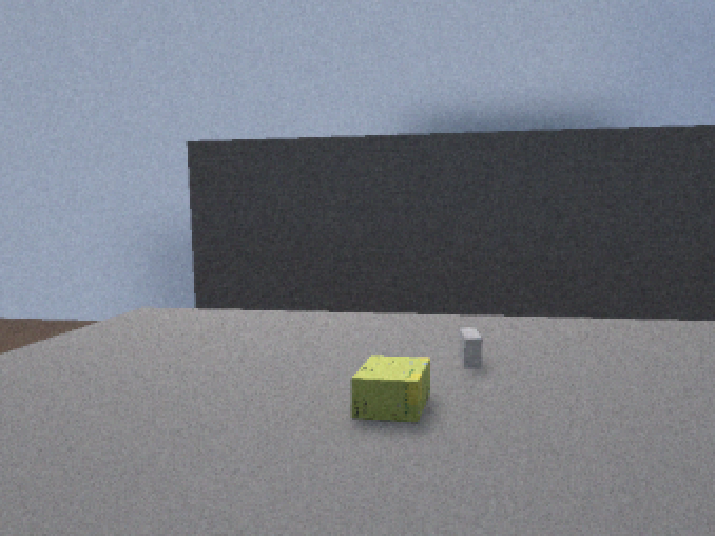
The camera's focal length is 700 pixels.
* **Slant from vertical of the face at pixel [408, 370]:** 89°
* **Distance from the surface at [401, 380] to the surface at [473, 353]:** 18.6 centimeters
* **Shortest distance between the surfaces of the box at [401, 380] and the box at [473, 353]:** 10.2 centimeters
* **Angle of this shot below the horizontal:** 6°
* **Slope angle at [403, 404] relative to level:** 90°
